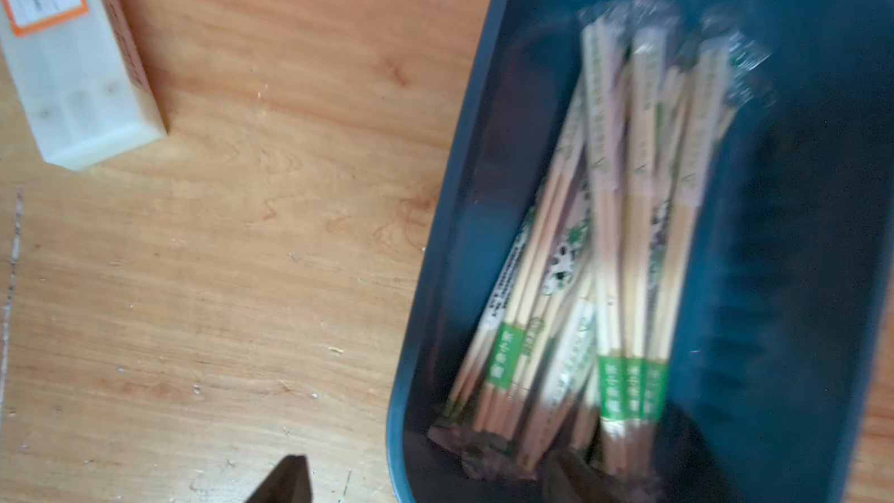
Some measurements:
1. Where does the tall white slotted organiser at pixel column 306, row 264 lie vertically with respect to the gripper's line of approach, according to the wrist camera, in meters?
Not in this picture
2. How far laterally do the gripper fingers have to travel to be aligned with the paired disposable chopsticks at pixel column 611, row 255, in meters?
Right 0.090m
